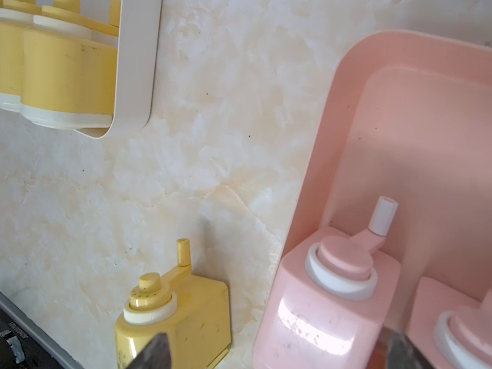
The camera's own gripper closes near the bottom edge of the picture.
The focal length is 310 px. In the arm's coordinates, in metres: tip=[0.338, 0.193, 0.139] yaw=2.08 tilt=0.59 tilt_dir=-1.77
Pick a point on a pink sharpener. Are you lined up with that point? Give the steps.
Pink sharpener: pixel (321, 331)
Spot straight below the gripper: (331, 288)
Offset right in the picture ≈ -0.003 m
Offset up in the picture ≈ -0.018 m
Picture right, in the arm's axes = (cos(yaw), sin(yaw)) = (cos(2.08), sin(2.08)) = (-0.487, 0.873)
Picture up, in the arm's axes = (-sin(yaw), cos(yaw)) = (-0.873, -0.487)
Move = offset right * picture right + offset up * picture up = -0.003 * (-0.487, 0.873) + (-0.018) * (-0.873, -0.487) = (0.017, 0.006) m
Target = tip + move = (0.338, 0.193) + (0.017, 0.006) = (0.355, 0.199) m
Distance to move = sqrt(0.017^2 + 0.006^2) = 0.018 m
Lined up (within 0.02 m)? 0.018 < 0.02, so yes
